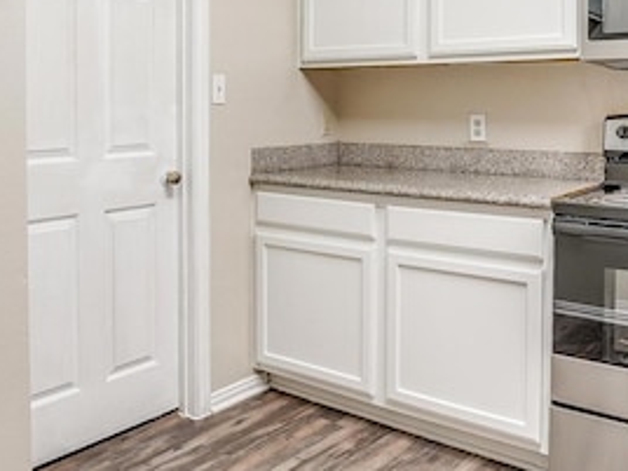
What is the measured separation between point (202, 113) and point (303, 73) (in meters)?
0.66

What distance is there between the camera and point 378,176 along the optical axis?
120 inches

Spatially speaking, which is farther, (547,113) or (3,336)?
(547,113)

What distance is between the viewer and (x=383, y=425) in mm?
2955

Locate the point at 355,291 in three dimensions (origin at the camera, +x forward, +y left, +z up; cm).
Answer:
(288, -14, -19)

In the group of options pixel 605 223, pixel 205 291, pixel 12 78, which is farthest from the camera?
pixel 205 291

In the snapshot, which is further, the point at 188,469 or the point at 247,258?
the point at 247,258

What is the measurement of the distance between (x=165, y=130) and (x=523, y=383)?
1.50m

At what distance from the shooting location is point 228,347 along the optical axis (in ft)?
10.2

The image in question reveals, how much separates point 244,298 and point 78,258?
0.79 meters

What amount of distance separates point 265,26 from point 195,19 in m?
0.42

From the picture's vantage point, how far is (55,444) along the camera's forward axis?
2.58 metres

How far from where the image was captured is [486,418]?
2631 millimetres

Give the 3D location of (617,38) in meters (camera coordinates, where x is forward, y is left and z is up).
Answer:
(2.44, -0.95, 0.63)

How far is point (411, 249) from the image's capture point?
107 inches

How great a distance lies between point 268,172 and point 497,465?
135cm

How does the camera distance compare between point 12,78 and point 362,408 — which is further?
point 362,408

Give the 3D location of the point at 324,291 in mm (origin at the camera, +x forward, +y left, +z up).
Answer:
(2964, -31, -202)

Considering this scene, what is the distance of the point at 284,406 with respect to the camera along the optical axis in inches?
123

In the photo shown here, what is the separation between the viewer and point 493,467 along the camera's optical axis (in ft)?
8.79

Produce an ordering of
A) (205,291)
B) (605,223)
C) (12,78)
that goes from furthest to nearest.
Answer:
(205,291)
(605,223)
(12,78)

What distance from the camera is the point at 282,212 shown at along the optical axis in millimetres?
3036

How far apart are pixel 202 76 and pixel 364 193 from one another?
29.2 inches
